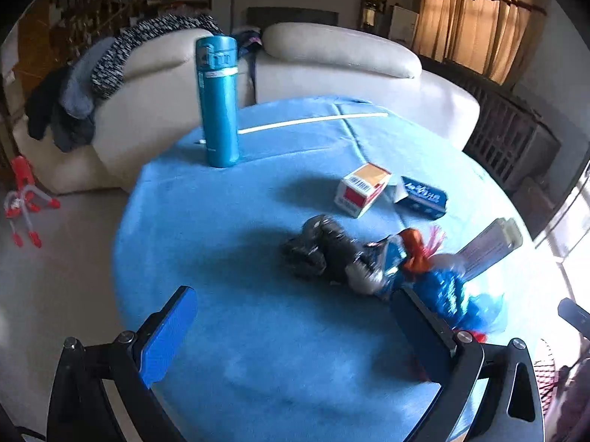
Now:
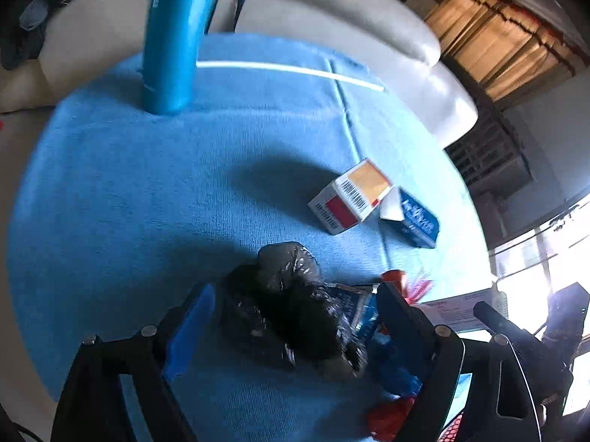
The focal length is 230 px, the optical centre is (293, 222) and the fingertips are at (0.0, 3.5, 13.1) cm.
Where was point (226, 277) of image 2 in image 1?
[283, 246]
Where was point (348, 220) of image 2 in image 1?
[360, 200]
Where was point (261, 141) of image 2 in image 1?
[295, 171]
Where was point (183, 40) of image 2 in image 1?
[226, 116]
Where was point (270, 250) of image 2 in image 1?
[307, 223]
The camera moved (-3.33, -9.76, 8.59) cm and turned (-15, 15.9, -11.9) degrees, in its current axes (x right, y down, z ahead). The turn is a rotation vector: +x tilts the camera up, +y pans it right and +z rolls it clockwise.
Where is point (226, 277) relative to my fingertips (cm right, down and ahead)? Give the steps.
In image 1: (283, 246)
Lens distortion: small
With the camera's turn undone = (283, 246) rotated by (15, -15.9, 11.9) degrees = (218, 175)
Disparity in y = 175 - 277 = -102 px
Pixels from centre = 175 - 222 = -47 px
Depth = (focal length · move down - pixels from centre · move ahead) / disparity = (230 · (-9.76) - (-47) · 8.59) / (-102) = (-2244.8 - (-403.73)) / (-102) = -1841.07 / (-102) = 18.0 cm
Right of the camera ≈ -5.5 cm
Down from the camera ≈ 4.5 cm
Offset = (right, down, depth) - fingertips = (-5.5, 4.5, 18.0) - (0.0, 3.5, 13.1) = (-5.5, 1.0, 4.9) cm
Would the fingertips close on that exact spot? no
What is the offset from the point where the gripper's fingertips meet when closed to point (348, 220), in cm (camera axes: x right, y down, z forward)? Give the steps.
In image 1: (360, 200)
Lens distortion: small
With the camera's turn undone = (360, 200) rotated by (15, -15.9, 11.9) degrees = (306, 147)
Disparity in y = 147 - 220 = -73 px
Pixels from centre = 147 - 222 = -75 px
Depth = (focal length · move down - pixels from centre · move ahead) / disparity = (230 · (-9.76) - (-75) · 8.59) / (-73) = (-2244.8 - (-644.25)) / (-73) = -1600.55 / (-73) = 21.9 cm
Right of the camera = (x - centre x) · depth / focal length = (348 - 293) · 21.9 / 230 = 5.2 cm
Down from the camera = (y - centre y) · depth / focal length = (220 - 222) · 21.9 / 230 = -0.2 cm
Offset = (right, down, depth) - fingertips = (5.2, -0.2, 21.9) - (0.0, 3.5, 13.1) = (5.2, -3.7, 8.8) cm
Would the fingertips close on that exact spot? no
